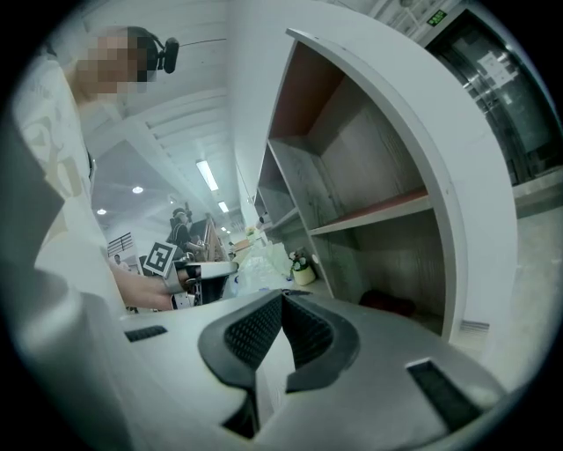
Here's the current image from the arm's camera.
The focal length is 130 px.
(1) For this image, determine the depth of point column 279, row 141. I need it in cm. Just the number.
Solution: 33.7
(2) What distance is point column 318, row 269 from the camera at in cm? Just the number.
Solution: 64.2
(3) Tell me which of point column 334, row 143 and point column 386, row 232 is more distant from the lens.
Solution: point column 334, row 143
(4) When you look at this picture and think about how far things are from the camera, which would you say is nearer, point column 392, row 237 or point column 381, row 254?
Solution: point column 392, row 237
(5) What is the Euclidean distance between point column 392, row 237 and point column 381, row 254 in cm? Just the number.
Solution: 5.9
